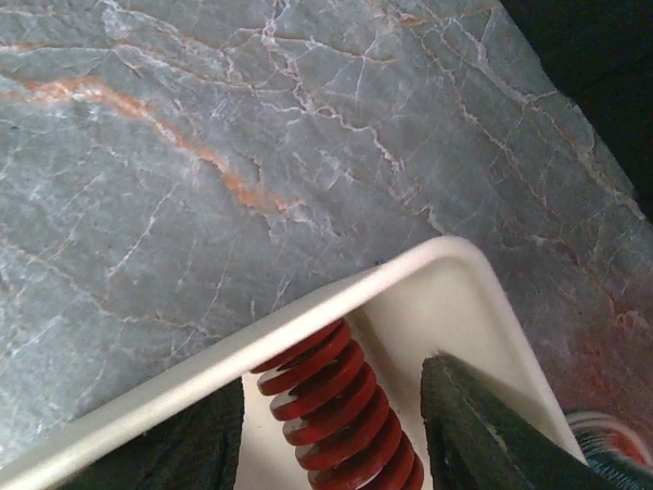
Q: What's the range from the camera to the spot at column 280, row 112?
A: It's roughly 13.7 centimetres from the lens.
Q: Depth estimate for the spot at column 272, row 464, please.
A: Somewhere near 12.4 centimetres.
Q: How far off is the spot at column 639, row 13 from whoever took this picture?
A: Depth: 12.3 centimetres.
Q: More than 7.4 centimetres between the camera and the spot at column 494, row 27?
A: Yes.
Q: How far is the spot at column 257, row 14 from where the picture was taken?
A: About 13.7 centimetres from the camera.
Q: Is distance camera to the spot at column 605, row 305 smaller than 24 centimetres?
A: Yes.
